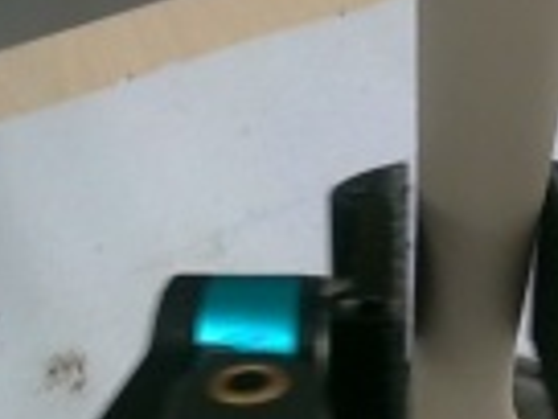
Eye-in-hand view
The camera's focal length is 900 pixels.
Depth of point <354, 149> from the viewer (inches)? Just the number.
17.2
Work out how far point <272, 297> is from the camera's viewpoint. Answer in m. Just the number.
0.080
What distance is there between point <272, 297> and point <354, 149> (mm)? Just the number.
360
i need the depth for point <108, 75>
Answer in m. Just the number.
0.529
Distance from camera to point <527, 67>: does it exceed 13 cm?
No
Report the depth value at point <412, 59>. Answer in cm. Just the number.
48.4
